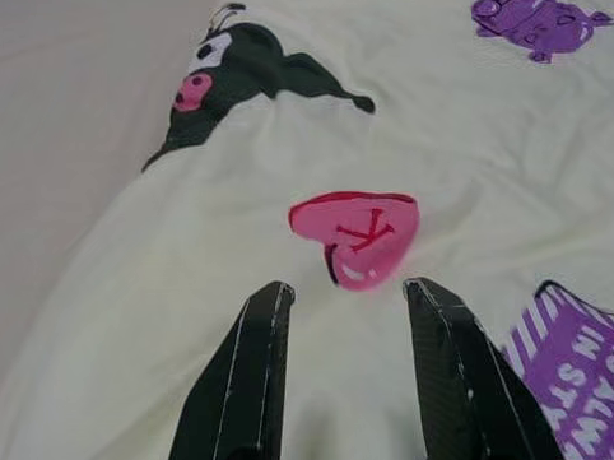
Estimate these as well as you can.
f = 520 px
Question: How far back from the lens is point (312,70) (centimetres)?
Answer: 41.1 centimetres or so.

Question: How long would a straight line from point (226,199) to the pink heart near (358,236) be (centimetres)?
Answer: My estimate is 8.6 centimetres.

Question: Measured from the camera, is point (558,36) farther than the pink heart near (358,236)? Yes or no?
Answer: yes

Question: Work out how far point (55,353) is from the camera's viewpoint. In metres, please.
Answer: Roughly 0.246 metres from the viewpoint.

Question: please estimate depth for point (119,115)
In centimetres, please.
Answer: 51.3 centimetres from the camera.

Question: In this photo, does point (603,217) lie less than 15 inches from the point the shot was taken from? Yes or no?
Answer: yes

